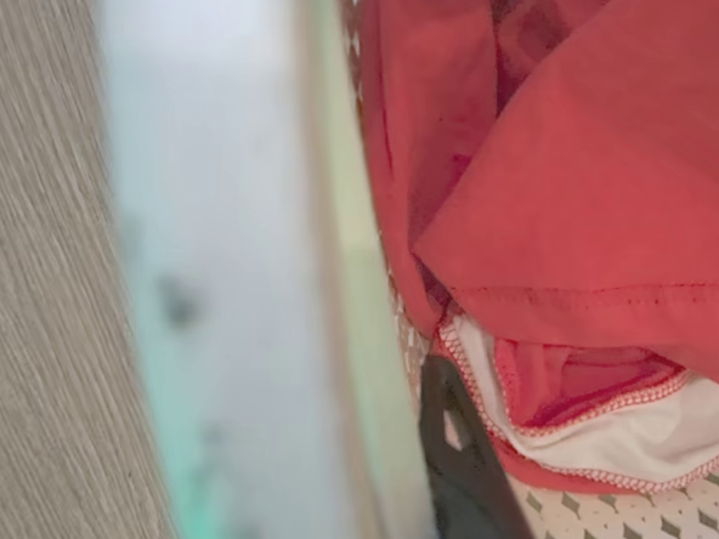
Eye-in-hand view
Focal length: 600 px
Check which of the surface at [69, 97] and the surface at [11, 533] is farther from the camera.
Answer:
the surface at [11, 533]
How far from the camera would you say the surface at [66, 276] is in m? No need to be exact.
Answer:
0.24 meters
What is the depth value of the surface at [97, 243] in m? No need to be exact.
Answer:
0.24 meters
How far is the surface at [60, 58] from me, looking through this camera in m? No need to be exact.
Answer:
0.22 meters
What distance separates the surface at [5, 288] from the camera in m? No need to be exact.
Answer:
0.24 meters
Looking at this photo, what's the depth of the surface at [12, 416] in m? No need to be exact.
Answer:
0.25 meters
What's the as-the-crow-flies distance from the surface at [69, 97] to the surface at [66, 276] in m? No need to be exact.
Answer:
0.07 meters
